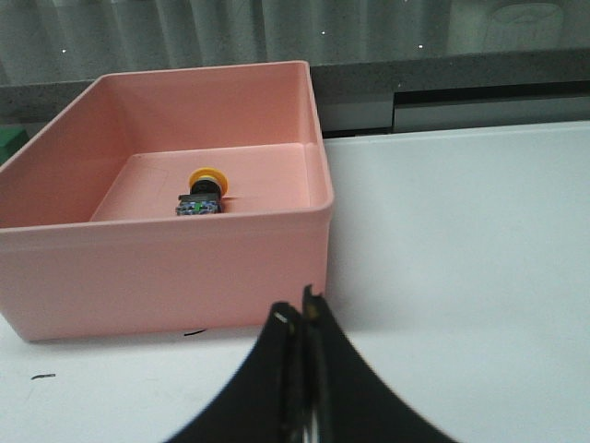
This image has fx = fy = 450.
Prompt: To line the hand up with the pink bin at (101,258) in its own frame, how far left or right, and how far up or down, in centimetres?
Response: left 12.1, down 5.5

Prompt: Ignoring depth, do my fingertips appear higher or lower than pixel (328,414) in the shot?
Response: higher

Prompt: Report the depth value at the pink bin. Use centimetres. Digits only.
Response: 28.0

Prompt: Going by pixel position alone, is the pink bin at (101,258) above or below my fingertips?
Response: above

